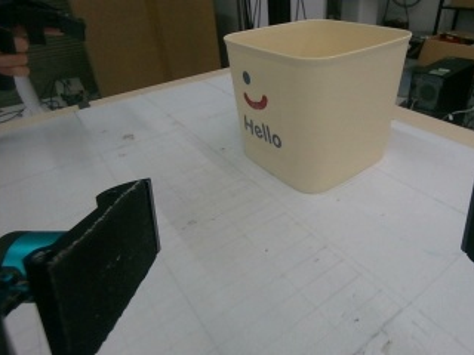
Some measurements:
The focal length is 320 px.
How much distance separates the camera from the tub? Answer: 28.1 cm.
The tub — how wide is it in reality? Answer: 18.0 cm.
